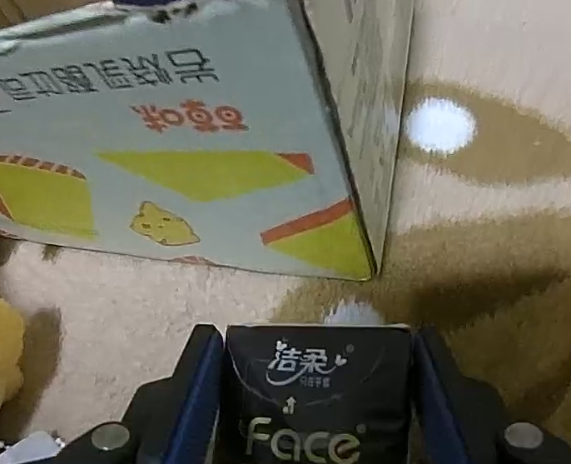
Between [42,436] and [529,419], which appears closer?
[529,419]

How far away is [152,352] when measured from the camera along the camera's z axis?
0.562 ft

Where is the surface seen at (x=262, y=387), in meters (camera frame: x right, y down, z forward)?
(-0.005, 0.034, 0.108)

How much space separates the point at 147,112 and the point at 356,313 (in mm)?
91

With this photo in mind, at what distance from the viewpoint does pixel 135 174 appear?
0.424 feet

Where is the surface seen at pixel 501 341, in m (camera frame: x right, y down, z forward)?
(0.063, 0.033, 0.140)

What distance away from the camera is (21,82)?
0.10 metres

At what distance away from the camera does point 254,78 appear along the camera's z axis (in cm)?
8.8

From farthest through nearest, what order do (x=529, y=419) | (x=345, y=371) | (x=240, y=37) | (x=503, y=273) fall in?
1. (x=503, y=273)
2. (x=529, y=419)
3. (x=345, y=371)
4. (x=240, y=37)

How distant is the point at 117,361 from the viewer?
0.569 feet

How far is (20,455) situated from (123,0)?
15.2 centimetres

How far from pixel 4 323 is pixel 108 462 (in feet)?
0.36

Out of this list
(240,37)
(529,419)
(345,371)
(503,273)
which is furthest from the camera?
(503,273)

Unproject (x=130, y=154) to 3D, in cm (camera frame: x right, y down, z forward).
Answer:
(-3.8, -1.8, 12.0)

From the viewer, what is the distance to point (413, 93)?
0.20 m

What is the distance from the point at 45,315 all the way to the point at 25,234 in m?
0.04

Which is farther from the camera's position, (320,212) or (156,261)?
(156,261)

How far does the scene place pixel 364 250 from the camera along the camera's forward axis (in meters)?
0.14

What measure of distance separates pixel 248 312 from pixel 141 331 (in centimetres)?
4.1

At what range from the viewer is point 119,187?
0.14 metres

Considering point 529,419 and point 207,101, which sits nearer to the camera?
point 207,101

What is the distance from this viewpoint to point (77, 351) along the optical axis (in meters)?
0.18

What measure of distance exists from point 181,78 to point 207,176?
0.114ft
